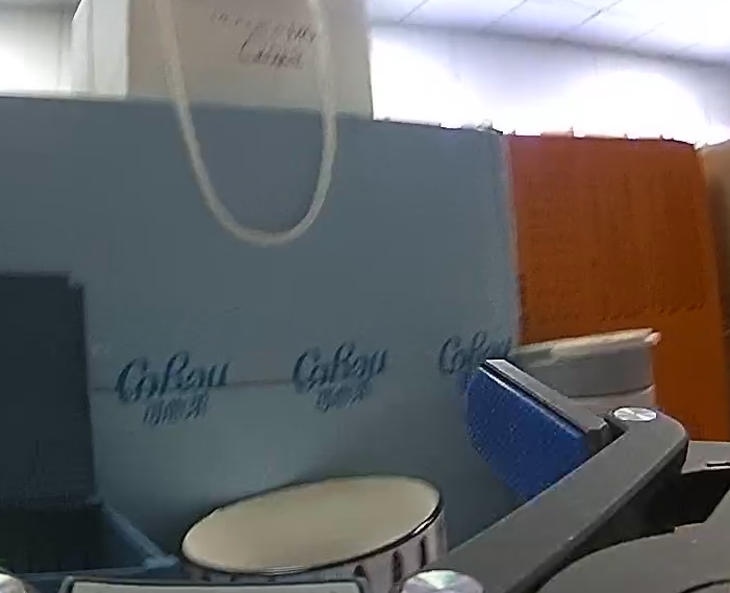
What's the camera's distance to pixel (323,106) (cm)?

42.1

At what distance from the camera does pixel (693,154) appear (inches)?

22.2

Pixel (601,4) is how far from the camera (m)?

4.287

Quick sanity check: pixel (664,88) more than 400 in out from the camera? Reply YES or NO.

NO

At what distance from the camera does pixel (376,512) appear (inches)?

13.0

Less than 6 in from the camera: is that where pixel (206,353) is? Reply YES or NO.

NO

